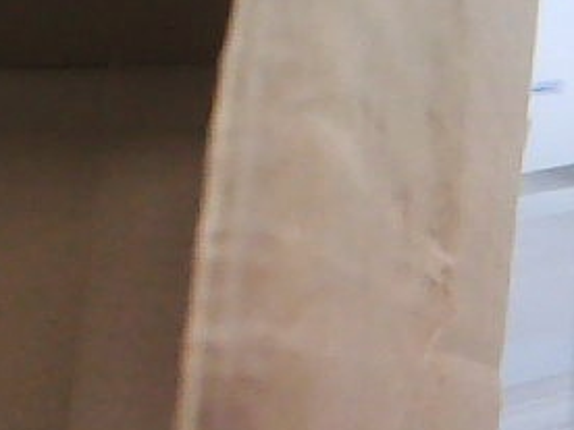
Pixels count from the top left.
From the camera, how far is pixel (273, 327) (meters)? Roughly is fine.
0.07 m
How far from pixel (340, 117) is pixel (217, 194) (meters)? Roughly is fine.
0.02 m
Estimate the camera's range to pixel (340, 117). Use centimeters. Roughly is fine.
9 cm
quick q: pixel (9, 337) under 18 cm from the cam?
no
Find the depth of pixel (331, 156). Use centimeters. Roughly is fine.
9 cm
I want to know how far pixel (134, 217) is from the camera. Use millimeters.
358 mm
